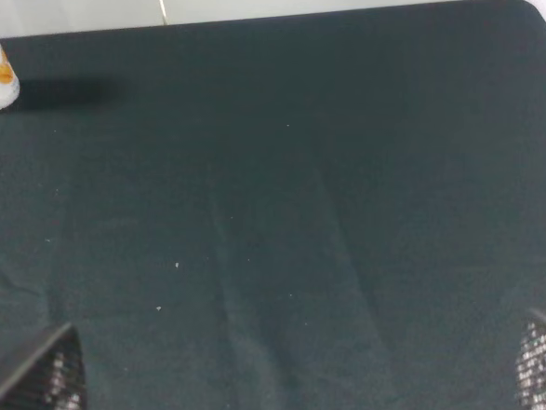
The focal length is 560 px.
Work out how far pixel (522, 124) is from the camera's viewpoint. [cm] I'd say 50.2 centimeters.
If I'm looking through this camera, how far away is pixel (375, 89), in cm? Maybe 53.7 centimeters.
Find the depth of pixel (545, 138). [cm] Pixel (545, 138) sits about 49.0 centimeters away.
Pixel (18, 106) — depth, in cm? It's about 52.9 centimeters away.
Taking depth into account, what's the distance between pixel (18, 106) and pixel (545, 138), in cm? Around 47.2 centimeters, point to point.
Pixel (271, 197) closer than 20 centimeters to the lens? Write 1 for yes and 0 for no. 0
